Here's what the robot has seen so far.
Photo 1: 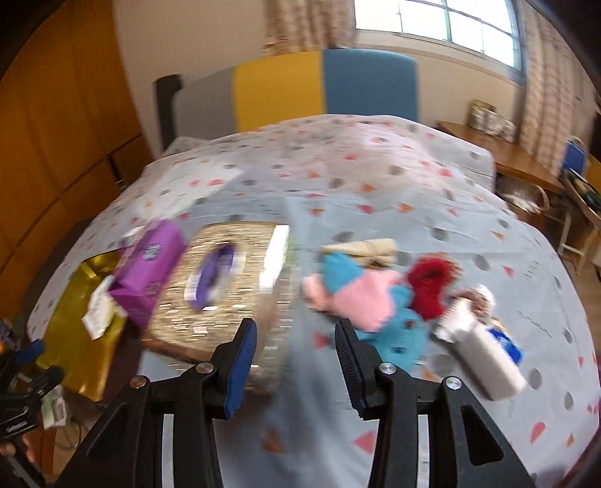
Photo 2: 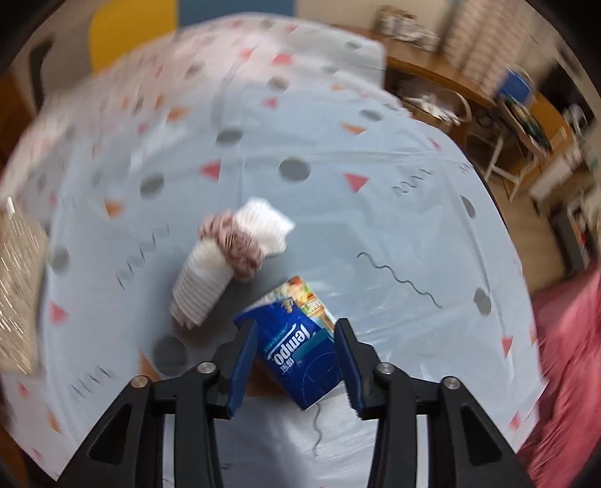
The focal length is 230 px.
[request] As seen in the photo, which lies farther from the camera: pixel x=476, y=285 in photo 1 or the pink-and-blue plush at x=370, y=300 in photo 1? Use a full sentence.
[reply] Ranking pixel x=476, y=285 in photo 1 and the pink-and-blue plush at x=370, y=300 in photo 1 by depth, the farther comes out as pixel x=476, y=285 in photo 1.
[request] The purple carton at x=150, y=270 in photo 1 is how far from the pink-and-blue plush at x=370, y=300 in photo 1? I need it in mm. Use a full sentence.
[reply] The vector from the pink-and-blue plush at x=370, y=300 in photo 1 to the purple carton at x=150, y=270 in photo 1 has a length of 223 millimeters.
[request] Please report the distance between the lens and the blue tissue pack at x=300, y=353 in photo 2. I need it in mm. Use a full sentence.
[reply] By my estimate, the blue tissue pack at x=300, y=353 in photo 2 is 133 millimeters from the camera.
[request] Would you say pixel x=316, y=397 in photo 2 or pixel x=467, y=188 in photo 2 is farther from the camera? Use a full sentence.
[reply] From the camera's viewpoint, the farther of pixel x=316, y=397 in photo 2 and pixel x=467, y=188 in photo 2 is pixel x=467, y=188 in photo 2.
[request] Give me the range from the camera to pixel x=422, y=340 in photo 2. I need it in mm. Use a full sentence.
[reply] Relative to the camera, pixel x=422, y=340 in photo 2 sits at a depth of 165 millimeters.
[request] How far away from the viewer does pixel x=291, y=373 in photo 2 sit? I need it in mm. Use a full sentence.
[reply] Measured from the camera, pixel x=291, y=373 in photo 2 is 129 millimeters away.
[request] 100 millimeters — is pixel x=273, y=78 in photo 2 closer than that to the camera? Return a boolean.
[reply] false
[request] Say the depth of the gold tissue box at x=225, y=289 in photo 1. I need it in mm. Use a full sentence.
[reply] The gold tissue box at x=225, y=289 in photo 1 lies at roughly 193 millimeters from the camera.
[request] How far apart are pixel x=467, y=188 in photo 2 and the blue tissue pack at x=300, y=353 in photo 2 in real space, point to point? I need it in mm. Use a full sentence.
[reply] The straight-line distance between pixel x=467, y=188 in photo 2 and the blue tissue pack at x=300, y=353 in photo 2 is 295 millimeters.
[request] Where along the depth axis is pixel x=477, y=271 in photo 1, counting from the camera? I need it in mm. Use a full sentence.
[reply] Pixel x=477, y=271 in photo 1 is at a depth of 281 millimeters.
